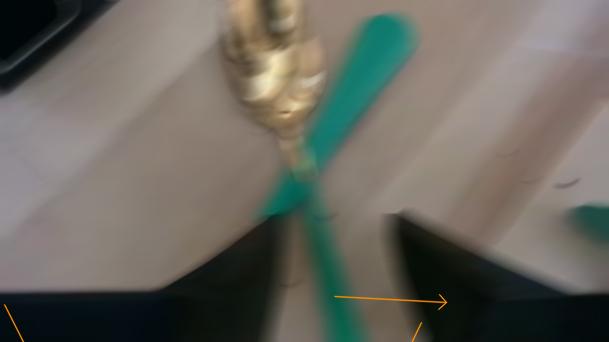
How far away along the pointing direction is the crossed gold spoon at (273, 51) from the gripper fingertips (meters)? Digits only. 0.026
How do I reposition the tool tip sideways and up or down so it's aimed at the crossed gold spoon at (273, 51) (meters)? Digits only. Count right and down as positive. [-0.023, -0.058]
